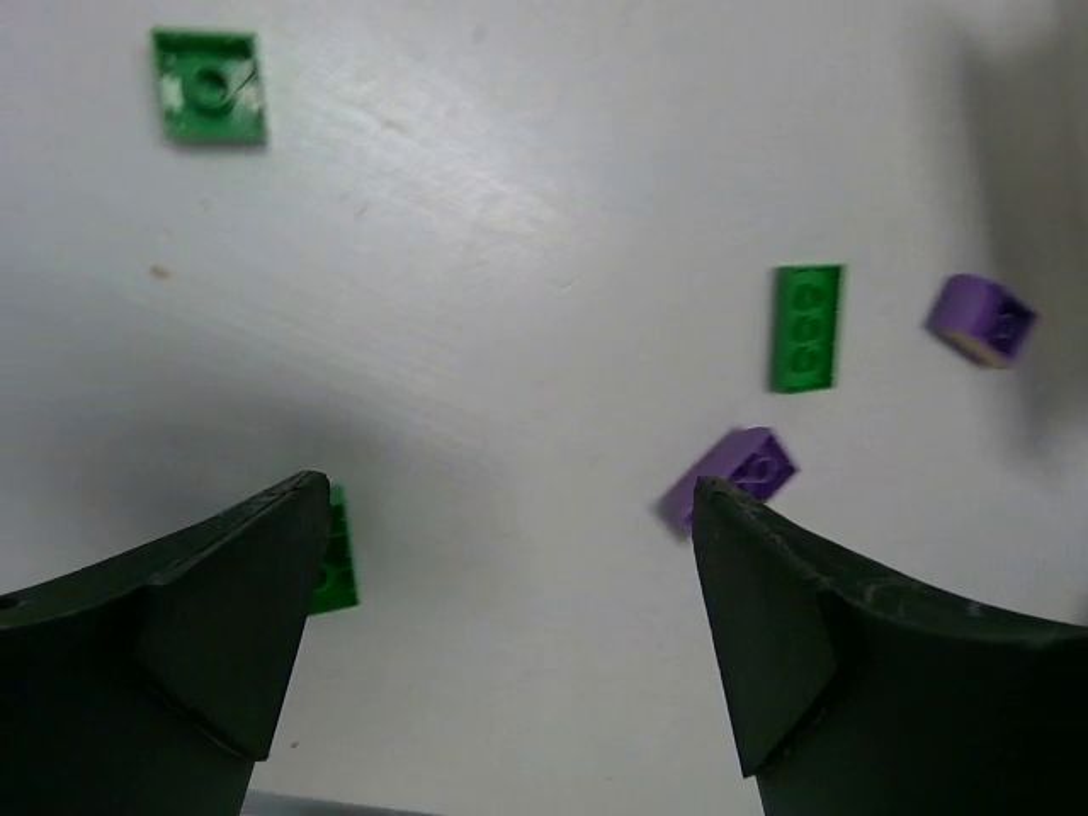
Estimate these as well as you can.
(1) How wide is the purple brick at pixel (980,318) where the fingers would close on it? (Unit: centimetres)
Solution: Measured across, the purple brick at pixel (980,318) comes to 3.9 centimetres.
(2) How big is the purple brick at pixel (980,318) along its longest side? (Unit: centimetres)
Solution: In real life, the purple brick at pixel (980,318) is about 5.5 centimetres long.
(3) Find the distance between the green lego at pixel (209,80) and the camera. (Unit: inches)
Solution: The z-distance from the camera to the green lego at pixel (209,80) is 8.7 inches.
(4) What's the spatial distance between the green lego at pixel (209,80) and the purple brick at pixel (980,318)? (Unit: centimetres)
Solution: The purple brick at pixel (980,318) lies at a distance from the green lego at pixel (209,80) of about 38.0 centimetres.
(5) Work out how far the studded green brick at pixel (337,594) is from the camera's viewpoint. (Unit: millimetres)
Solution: In camera coordinates, the studded green brick at pixel (337,594) has a depth of 275 millimetres.
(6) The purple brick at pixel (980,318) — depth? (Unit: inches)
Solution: The purple brick at pixel (980,318) appears at a camera distance of 14.0 inches.
